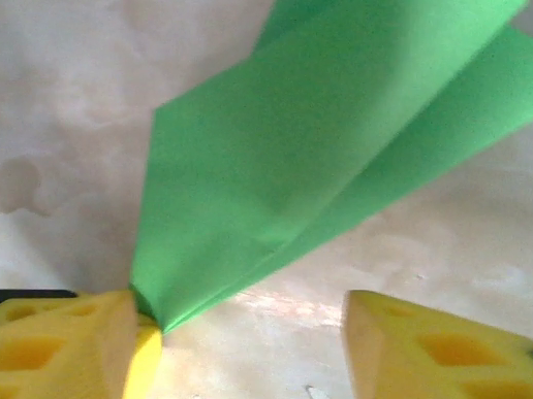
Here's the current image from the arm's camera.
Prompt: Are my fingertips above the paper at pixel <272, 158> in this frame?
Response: No.

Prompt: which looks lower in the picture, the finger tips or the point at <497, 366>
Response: The point at <497, 366>.

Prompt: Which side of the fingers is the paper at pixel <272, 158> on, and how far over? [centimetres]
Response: Right by 1.1 cm.

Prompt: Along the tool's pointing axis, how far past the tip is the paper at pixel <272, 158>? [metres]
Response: 0.052 m.

